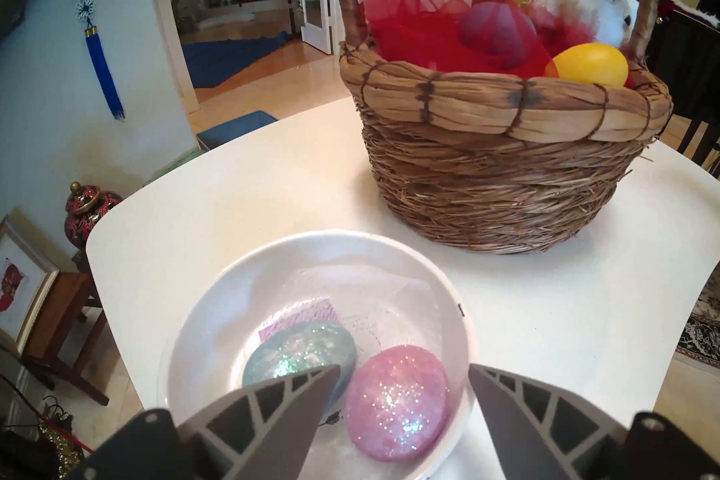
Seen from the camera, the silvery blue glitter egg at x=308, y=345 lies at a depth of 13.3cm.
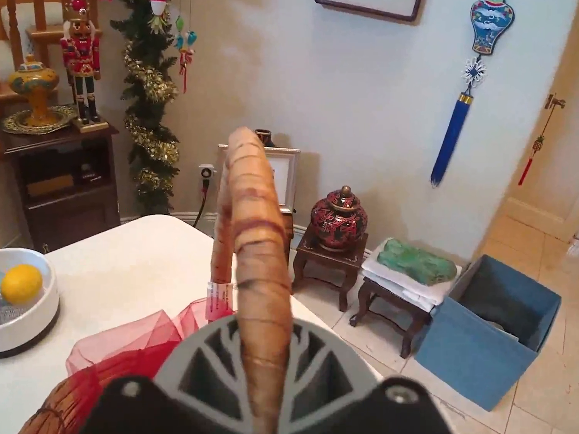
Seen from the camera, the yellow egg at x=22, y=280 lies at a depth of 38.6cm.
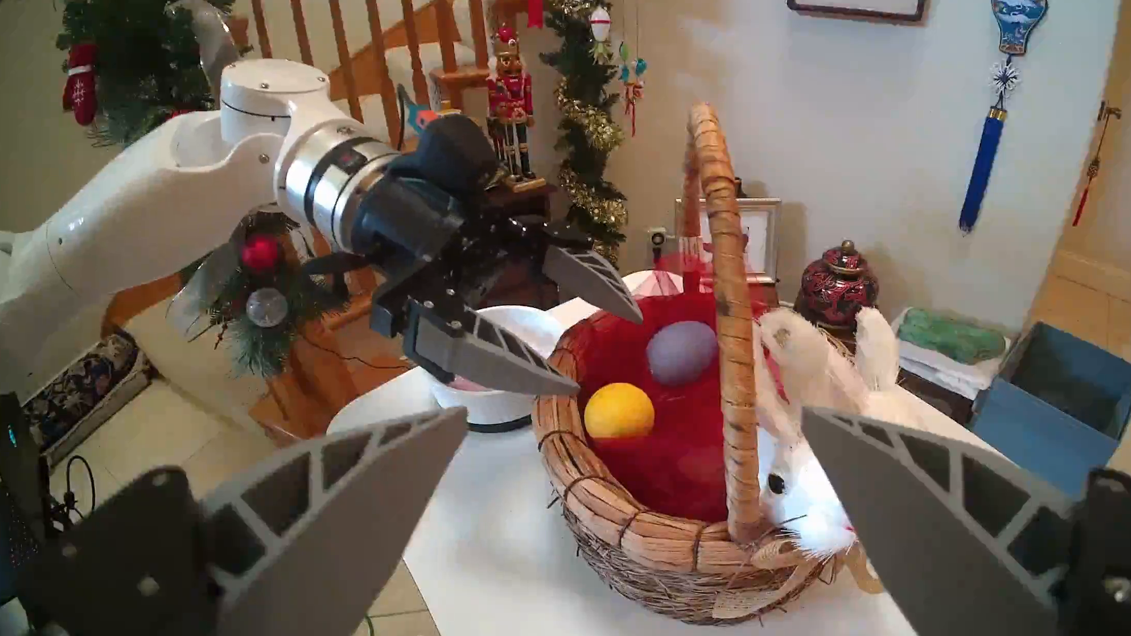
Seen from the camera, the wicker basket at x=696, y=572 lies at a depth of 22.8cm.
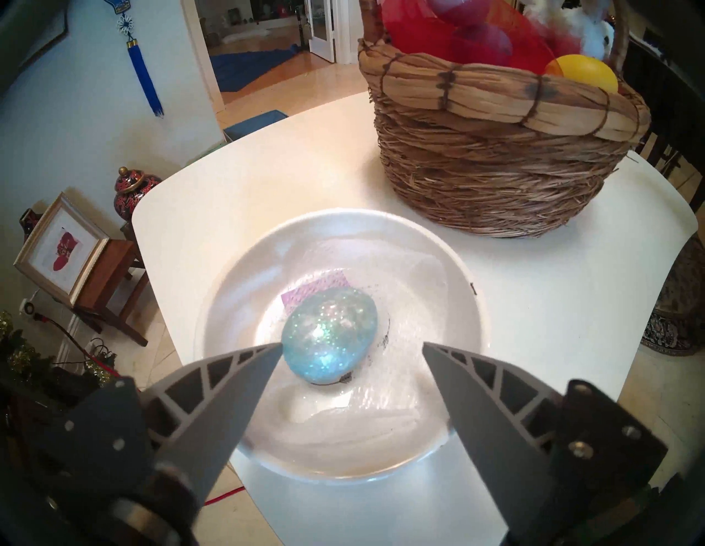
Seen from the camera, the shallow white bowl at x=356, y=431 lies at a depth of 12.5cm.
